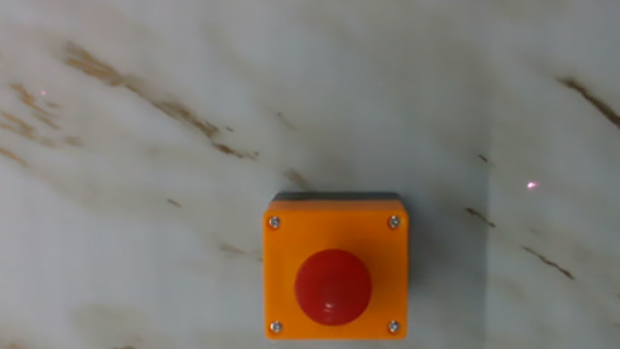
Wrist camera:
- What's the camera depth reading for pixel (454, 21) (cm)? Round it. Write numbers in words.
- forty centimetres
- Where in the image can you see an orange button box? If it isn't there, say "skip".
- (336, 268)
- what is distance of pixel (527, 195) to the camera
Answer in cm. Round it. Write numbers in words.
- forty-one centimetres
